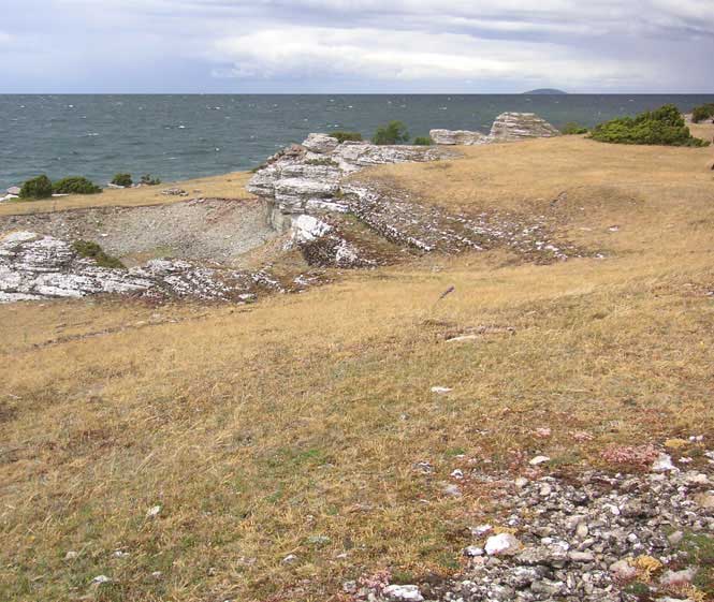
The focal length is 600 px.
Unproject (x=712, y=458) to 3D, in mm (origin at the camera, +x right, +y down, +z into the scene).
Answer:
(5514, 2449, 9344)

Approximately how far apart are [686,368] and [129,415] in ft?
42.9

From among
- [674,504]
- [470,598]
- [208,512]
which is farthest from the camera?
[208,512]

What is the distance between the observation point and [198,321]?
25.3m

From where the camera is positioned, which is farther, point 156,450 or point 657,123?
point 657,123

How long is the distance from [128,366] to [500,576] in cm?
1549

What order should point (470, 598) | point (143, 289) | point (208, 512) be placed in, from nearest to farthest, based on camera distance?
point (470, 598), point (208, 512), point (143, 289)

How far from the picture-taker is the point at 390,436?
11711 millimetres

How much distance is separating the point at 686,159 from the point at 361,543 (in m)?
46.7

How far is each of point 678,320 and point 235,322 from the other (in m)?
15.8

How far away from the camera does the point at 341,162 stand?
4875 centimetres

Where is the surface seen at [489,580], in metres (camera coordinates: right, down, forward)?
(1.54, 3.25, 7.02)

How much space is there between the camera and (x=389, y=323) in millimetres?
20453

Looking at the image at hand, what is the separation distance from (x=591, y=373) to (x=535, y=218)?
2196 centimetres

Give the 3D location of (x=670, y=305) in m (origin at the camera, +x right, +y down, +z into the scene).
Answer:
(9.13, 0.13, 17.53)

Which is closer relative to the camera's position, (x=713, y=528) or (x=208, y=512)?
(x=713, y=528)

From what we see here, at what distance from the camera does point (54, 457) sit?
13.1 m

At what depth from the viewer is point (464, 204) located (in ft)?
122

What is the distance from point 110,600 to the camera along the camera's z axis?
7824mm

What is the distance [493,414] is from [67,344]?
17.8 metres

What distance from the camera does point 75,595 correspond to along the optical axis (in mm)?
8023

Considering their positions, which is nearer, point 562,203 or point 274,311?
point 274,311

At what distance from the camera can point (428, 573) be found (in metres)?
7.29
